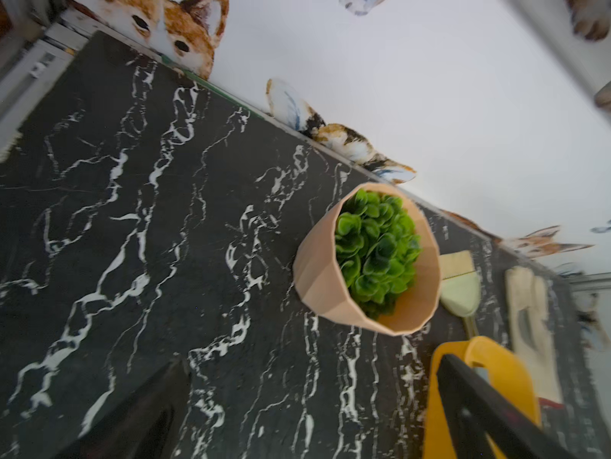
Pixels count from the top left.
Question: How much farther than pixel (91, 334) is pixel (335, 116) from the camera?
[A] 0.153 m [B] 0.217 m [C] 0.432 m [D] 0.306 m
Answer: [A] 0.153 m

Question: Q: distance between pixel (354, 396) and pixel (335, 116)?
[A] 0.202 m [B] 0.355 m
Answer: [B] 0.355 m

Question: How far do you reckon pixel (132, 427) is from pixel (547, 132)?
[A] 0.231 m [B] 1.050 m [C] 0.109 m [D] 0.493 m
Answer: [D] 0.493 m

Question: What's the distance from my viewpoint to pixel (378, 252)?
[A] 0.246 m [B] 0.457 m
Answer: [A] 0.246 m

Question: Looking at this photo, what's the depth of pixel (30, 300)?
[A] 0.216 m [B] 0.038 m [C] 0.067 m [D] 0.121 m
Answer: [A] 0.216 m

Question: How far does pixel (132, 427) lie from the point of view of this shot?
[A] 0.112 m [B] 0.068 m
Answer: [B] 0.068 m

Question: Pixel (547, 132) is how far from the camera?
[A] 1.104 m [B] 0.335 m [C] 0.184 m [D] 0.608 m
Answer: [B] 0.335 m

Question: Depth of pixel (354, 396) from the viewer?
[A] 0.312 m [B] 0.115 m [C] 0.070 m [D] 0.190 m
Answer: [A] 0.312 m

